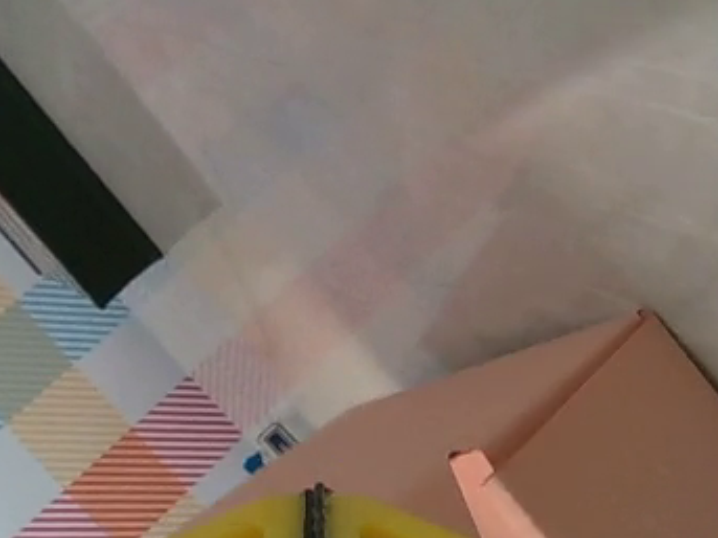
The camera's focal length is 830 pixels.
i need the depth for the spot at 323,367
33.9cm
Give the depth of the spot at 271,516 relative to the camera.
8.3cm
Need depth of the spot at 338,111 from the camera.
16.6cm
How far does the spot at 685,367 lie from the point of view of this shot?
13.4cm
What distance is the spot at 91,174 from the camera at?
41.5cm
